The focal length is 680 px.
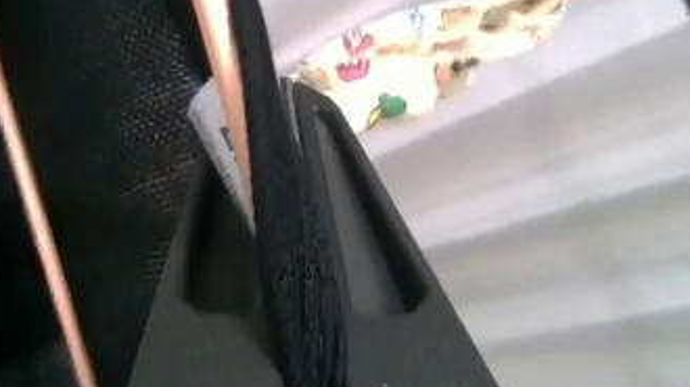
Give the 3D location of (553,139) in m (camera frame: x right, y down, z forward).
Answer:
(0.313, -0.087, 1.125)

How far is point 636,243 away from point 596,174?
110 millimetres

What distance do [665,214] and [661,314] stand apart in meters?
0.147

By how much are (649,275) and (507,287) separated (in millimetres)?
219

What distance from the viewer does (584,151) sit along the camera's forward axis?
1.101 m

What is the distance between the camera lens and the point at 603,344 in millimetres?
1153

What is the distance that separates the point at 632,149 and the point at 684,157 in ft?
0.213

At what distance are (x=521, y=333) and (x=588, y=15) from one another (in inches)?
20.57

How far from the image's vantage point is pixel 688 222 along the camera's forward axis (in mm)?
1041

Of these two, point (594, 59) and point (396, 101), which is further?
point (594, 59)

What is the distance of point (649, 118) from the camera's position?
1.041 metres

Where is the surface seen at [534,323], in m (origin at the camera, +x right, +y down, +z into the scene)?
(0.297, 0.206, 1.208)

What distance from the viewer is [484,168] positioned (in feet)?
3.946

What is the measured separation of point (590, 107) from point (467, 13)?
0.578 m

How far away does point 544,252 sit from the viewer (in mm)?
1170

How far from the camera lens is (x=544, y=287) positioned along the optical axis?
118.4 centimetres

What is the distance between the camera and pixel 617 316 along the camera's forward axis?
3.694ft

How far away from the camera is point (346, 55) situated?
1.900 ft

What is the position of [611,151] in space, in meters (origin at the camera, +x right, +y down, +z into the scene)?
(0.379, -0.065, 1.077)
